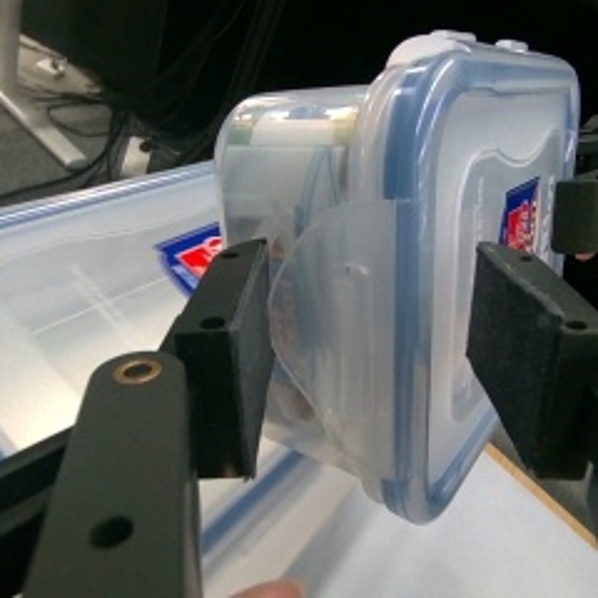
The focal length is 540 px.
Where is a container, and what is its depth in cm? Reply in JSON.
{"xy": [382, 173], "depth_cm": 10.0}
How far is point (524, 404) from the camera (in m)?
0.090
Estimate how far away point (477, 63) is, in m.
0.114
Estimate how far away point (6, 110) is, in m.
1.610
